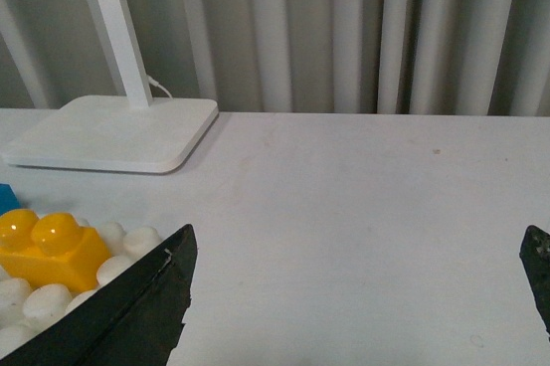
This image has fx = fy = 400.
- my fingertips and the yellow block: how far apart (metres)? Use a full sentence.
- The separation between the fingertips and the yellow block measures 0.226 m.
